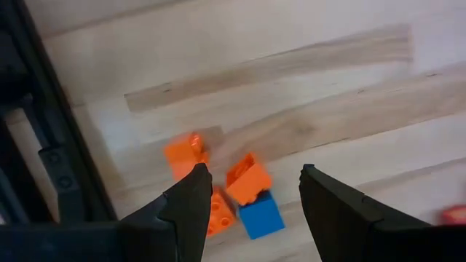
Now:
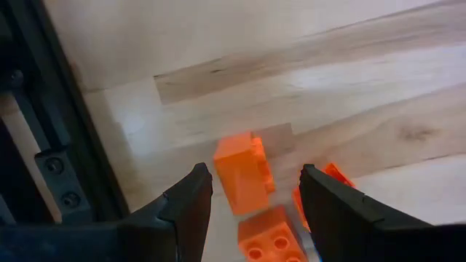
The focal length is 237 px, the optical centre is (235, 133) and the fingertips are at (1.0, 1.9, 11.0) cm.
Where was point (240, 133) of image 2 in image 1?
[187, 133]
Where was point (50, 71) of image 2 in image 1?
[50, 93]
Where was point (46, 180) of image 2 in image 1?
[46, 168]
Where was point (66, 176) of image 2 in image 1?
[62, 165]
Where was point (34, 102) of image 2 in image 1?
[38, 115]
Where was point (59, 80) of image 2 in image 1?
[55, 99]
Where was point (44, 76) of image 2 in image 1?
[46, 97]
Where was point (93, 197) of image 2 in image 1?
[81, 180]
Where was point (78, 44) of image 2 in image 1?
[68, 72]
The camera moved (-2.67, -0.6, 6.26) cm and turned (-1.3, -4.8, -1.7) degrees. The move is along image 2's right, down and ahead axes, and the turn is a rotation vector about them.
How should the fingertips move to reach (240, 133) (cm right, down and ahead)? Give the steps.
Same point in image 1: (187, 133)
Lens distortion: small
With the camera's turn undone = (187, 133) rotated by (1.3, 4.8, 1.7) degrees = (207, 127)
Parallax in x = 207 - 240 = -33 px
Pixels from centre = 207 - 235 = -28 px
Depth = (focal length * move right - pixels from centre * move ahead) / parallax = (237 * (-2.67) - (-28) * 6.26) / (-33) = (-632.79 - (-175.28)) / (-33) = -457.51 / (-33) = 13.9 cm
Right of the camera = (x - centre x) * depth / focal length = (240 - 235) * 13.9 / 237 = 0.3 cm
Down from the camera = (y - centre y) * depth / focal length = (133 - 133) * 13.9 / 237 = 0.0 cm
Offset = (right, down, depth) - fingertips = (0.3, 0.0, 13.9) - (1.0, 1.9, 11.0) = (-0.7, -1.9, 2.9) cm
If I closed now, would that point be between the fingertips? no
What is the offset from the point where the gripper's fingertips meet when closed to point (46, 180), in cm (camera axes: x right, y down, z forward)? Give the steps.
Same point in image 1: (46, 168)
Lens distortion: small
With the camera's turn undone = (46, 168) rotated by (1.3, 4.8, 1.7) degrees = (76, 156)
Parallax in x = 76 - 46 = 30 px
Pixels from centre = 76 - 235 = -159 px
Depth = (focal length * move right - pixels from centre * move ahead) / parallax = (237 * (-2.67) - (-159) * 6.26) / 30 = (-632.79 - (-995.34)) / 30 = 362.55 / 30 = 12.1 cm
Right of the camera ≈ -9.8 cm
Down from the camera ≈ 2.4 cm
Offset = (right, down, depth) - fingertips = (-9.8, 2.4, 12.1) - (1.0, 1.9, 11.0) = (-10.8, 0.5, 1.1) cm
If I closed now, would that point be between the fingertips? no
